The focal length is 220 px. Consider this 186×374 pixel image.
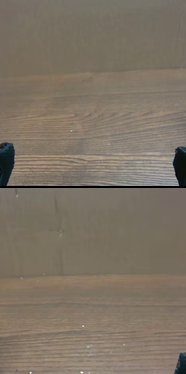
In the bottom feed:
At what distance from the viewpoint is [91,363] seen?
33.5cm

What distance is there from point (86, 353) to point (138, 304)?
184mm

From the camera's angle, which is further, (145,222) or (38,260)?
(38,260)

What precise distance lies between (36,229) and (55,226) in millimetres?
50

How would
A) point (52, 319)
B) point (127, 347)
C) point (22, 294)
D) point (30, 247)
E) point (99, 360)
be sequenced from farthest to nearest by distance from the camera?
point (30, 247)
point (22, 294)
point (52, 319)
point (127, 347)
point (99, 360)

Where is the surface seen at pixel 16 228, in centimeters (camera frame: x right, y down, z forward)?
(-20.6, -14.0, 57.5)

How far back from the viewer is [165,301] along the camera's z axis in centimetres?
49.5

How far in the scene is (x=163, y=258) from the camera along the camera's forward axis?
1.991ft

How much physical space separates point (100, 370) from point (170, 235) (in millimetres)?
398

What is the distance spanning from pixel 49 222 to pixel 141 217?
0.233m

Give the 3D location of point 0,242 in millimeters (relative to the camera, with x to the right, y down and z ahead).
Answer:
(-258, -108, 593)

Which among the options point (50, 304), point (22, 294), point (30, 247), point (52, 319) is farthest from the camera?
point (30, 247)

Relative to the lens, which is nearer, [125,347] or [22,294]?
[125,347]

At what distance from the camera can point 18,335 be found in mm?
394

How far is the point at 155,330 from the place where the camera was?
404 millimetres

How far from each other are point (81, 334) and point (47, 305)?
0.419 ft

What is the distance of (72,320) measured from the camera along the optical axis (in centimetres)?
43.5

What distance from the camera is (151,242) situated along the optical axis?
0.589m

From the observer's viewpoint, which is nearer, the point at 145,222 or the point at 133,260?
the point at 145,222

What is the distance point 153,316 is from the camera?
17.44 inches

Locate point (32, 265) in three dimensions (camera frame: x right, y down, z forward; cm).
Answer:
(-17.6, -4.4, 62.2)

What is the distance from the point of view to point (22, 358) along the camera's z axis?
34.5 centimetres

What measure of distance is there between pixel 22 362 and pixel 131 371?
6.55 inches
